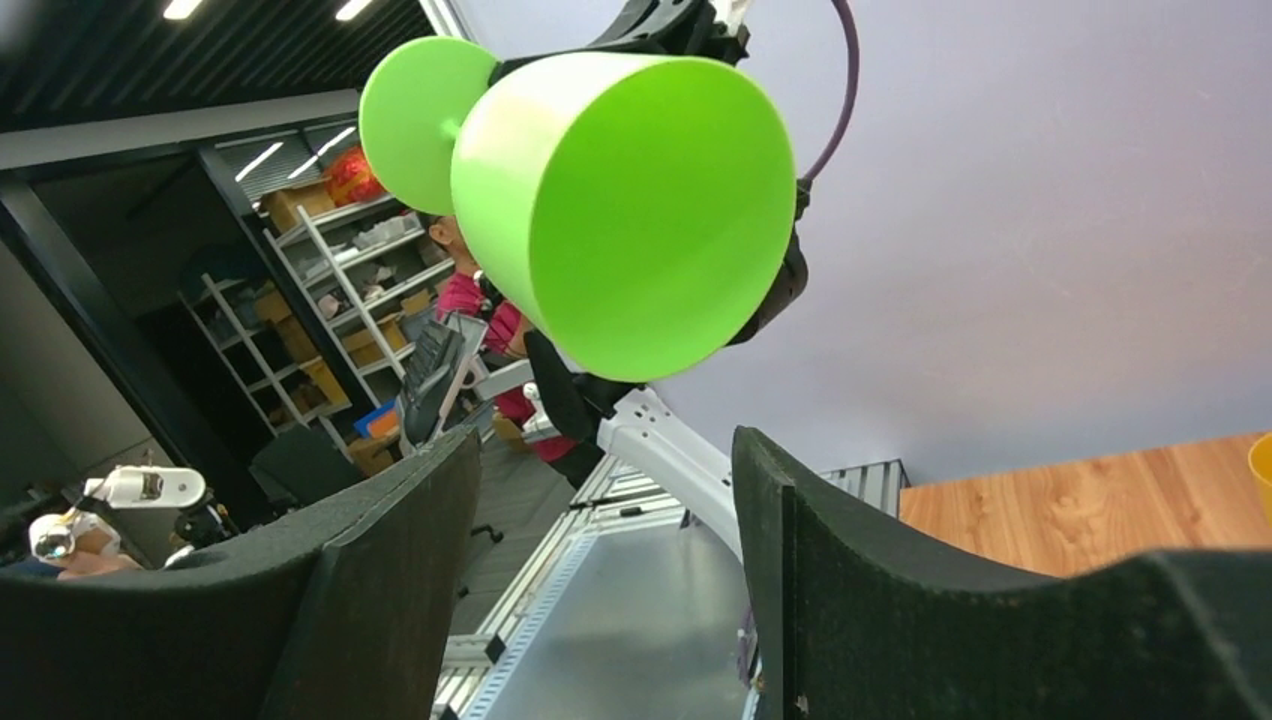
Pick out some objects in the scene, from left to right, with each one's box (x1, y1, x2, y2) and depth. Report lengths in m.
1. metal shelving rack: [182, 274, 350, 453]; 4.111 m
2. black office chair: [250, 426, 364, 507]; 2.914 m
3. cardboard box: [255, 290, 292, 322]; 4.173 m
4. cardboard box: [261, 180, 336, 232]; 4.001 m
5. metal shelving rack: [270, 195, 453, 404]; 4.017 m
6. cardboard box: [273, 316, 320, 364]; 4.258 m
7. cardboard box: [300, 358, 350, 405]; 4.317 m
8. red lantern: [324, 146, 386, 207]; 4.173 m
9. cardboard box: [342, 314, 408, 368]; 4.250 m

